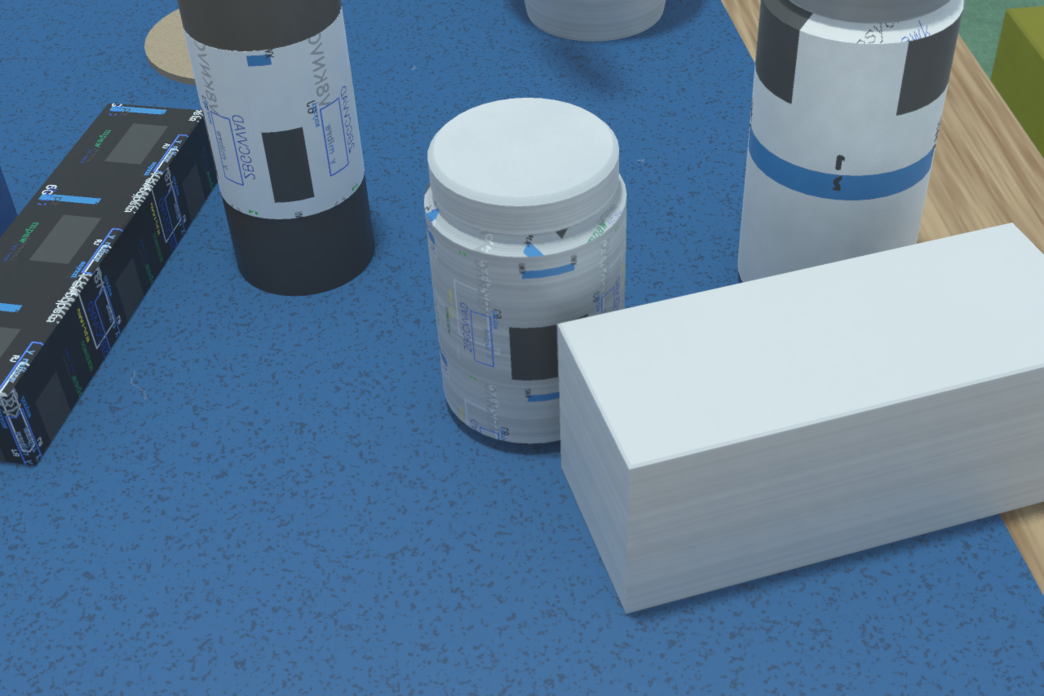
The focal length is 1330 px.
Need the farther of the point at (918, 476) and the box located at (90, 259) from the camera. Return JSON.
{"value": "box located at (90, 259)"}
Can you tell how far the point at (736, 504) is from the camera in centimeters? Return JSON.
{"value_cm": 41.1}
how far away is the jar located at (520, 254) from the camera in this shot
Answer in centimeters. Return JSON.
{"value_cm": 42.6}
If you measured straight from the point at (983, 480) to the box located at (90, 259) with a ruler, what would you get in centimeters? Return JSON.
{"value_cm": 34.1}
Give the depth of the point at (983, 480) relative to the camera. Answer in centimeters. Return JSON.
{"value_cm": 44.1}
